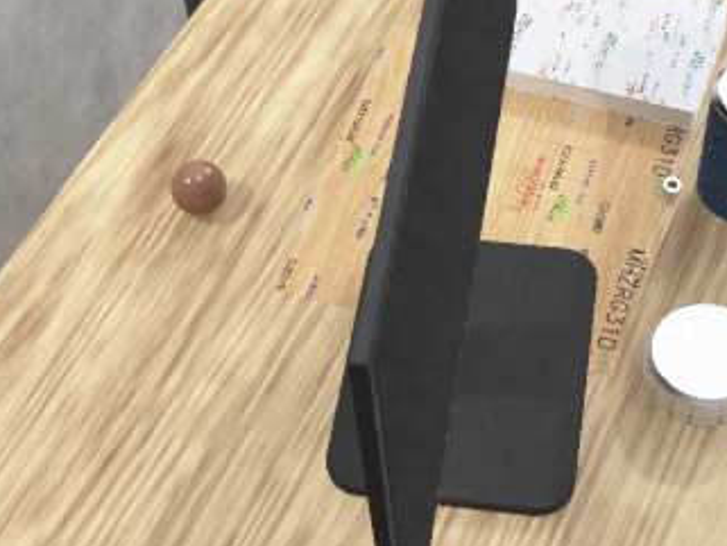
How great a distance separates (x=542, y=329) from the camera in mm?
1075

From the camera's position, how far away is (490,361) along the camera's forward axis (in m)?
1.063

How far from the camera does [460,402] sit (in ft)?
3.428

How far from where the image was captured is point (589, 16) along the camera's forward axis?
1238 millimetres

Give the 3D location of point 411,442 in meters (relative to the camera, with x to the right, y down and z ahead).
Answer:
(0.023, 0.083, 0.738)

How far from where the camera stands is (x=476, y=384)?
1053mm

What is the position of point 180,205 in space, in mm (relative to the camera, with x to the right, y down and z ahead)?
(-136, -50, 1149)

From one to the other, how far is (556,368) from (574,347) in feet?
0.071

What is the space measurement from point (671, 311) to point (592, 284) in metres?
0.069

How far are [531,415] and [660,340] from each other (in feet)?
0.337

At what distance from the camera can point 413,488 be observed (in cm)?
76.7

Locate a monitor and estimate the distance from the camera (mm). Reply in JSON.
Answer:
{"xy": [438, 243], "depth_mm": 770}

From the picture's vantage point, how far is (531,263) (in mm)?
1110

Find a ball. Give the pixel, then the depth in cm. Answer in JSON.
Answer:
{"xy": [198, 186], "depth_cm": 113.8}

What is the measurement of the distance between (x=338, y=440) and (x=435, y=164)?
13.87 inches

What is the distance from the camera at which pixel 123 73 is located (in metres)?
1.707
